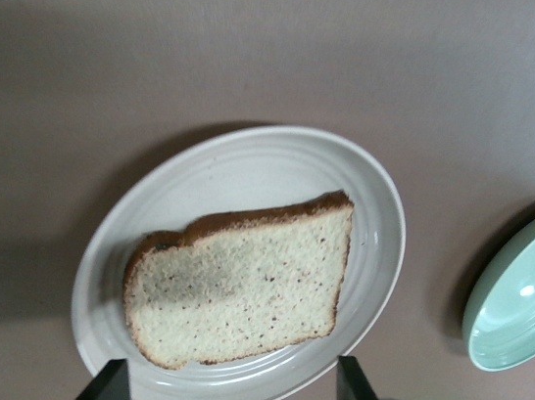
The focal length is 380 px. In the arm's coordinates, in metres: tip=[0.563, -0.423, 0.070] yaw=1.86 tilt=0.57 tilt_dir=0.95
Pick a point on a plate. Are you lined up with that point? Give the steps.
Plate: at (267, 166)
Spot straight below the gripper: (200, 285)
Gap right in the picture ≈ 0.046 m
Gap up in the picture ≈ 0.059 m
Picture right, in the arm's axes = (cos(yaw), sin(yaw)) = (cos(1.86), sin(1.86)) = (-0.285, 0.958)
Picture up, in the arm's axes = (-sin(yaw), cos(yaw)) = (-0.958, -0.285)
Move = gap right × picture right + gap up × picture up = 0.046 × (-0.285, 0.958) + 0.059 × (-0.958, -0.285) = (-0.070, 0.027) m
Goal = tip + move = (0.563, -0.423) + (-0.070, 0.027) = (0.493, -0.396) m
Length of the move = √((-0.070)² + 0.027²) = 0.075 m
Lined up (within 0.02 m)? 0.075 ≥ 0.02, so no
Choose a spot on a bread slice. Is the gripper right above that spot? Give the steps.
Bread slice: at (242, 285)
Spot straight below the gripper: (200, 285)
Gap right in the picture ≈ 0.025 m
Gap up in the picture ≈ -0.007 m
Picture right, in the arm's axes = (cos(yaw), sin(yaw)) = (cos(1.86), sin(1.86)) = (-0.285, 0.958)
Picture up, in the arm's axes = (-sin(yaw), cos(yaw)) = (-0.958, -0.285)
Move = gap right × picture right + gap up × picture up = 0.025 × (-0.285, 0.958) + (-0.007) × (-0.958, -0.285) = (0.000, 0.026) m
Goal = tip + move = (0.563, -0.423) + (0.000, 0.026) = (0.563, -0.397) m
Length of the move = √(0.000² + 0.026²) = 0.026 m
Lined up (within 0.02 m)? 0.026 ≥ 0.02, so no
